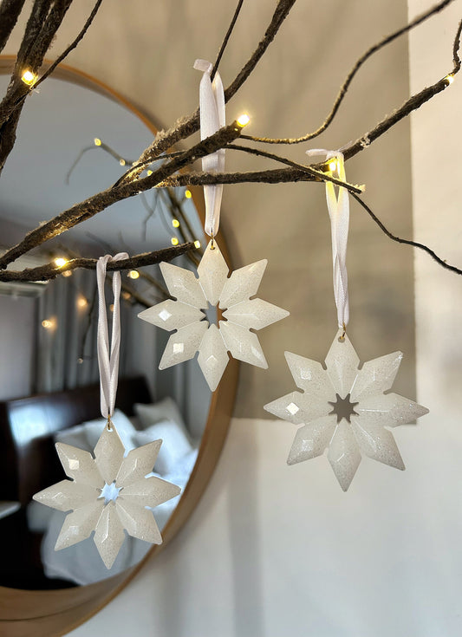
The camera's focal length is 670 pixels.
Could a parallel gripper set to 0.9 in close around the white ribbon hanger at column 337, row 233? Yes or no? Yes.
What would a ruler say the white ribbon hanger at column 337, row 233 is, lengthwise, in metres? 0.109 m.
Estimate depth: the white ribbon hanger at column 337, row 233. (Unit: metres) 0.408 m.
